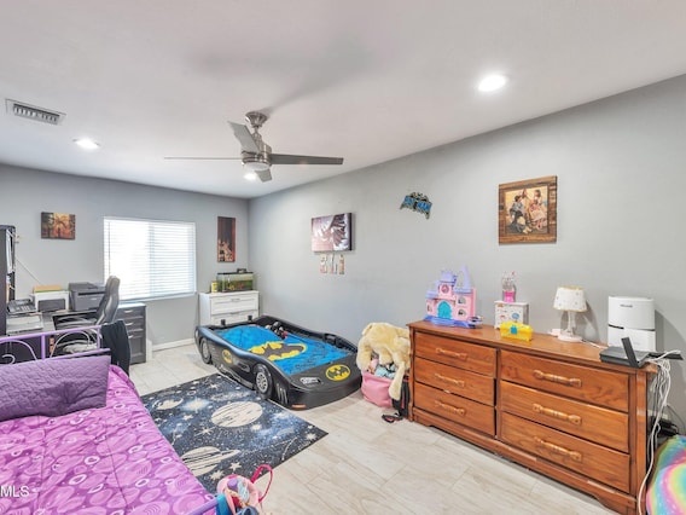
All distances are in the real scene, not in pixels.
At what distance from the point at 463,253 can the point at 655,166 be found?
1381 mm

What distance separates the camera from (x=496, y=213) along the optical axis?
281 centimetres

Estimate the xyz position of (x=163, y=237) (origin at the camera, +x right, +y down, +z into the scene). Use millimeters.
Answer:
(-2863, -314, 4817)

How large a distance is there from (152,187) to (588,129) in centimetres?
520

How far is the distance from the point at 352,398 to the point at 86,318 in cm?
315

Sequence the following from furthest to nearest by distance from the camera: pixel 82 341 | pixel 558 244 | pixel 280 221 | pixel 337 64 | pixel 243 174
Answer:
pixel 280 221 > pixel 243 174 > pixel 82 341 > pixel 558 244 > pixel 337 64

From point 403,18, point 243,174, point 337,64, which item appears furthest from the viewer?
point 243,174

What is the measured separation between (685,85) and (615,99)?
320 millimetres

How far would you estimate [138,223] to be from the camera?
14.9 feet

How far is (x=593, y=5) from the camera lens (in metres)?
1.42

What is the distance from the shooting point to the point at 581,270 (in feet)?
7.88

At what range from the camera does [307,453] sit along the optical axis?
2.25 meters

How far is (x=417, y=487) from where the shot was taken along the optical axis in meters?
1.97

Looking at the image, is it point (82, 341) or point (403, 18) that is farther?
point (82, 341)

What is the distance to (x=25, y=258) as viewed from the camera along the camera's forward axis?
3578mm

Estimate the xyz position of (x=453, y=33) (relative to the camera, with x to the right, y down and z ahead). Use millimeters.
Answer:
(536, -1096, 1554)

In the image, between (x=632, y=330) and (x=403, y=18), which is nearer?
(x=403, y=18)

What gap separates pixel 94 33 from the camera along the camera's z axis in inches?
56.9

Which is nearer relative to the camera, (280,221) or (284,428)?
(284,428)

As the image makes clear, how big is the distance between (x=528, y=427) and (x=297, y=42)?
2739mm

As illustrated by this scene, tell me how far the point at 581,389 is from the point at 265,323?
388 cm

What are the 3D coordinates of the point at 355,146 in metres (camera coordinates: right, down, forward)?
(0.12, -1.11, 3.13)

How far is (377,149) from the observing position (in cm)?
323
